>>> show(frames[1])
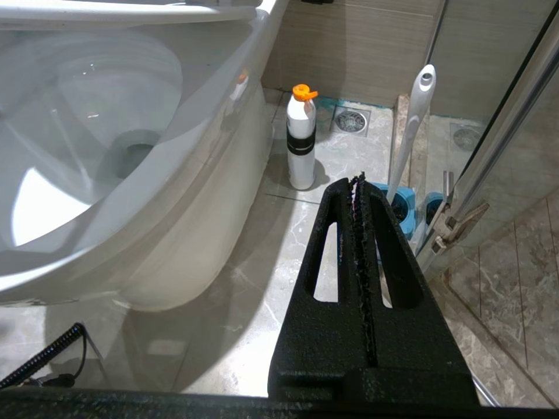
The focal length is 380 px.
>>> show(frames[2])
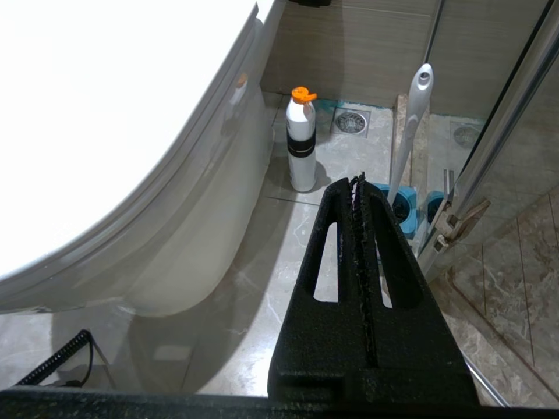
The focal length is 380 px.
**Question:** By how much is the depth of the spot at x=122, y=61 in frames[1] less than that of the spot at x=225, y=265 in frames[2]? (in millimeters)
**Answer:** 179 mm.

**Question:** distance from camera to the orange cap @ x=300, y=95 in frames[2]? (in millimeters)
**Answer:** About 612 mm.

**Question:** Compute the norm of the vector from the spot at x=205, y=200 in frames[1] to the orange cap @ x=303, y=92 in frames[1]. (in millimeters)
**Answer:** About 230 mm.

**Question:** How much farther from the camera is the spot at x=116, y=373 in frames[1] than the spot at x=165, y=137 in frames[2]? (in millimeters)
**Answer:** 227 mm.

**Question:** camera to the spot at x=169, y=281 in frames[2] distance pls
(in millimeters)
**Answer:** About 575 mm.

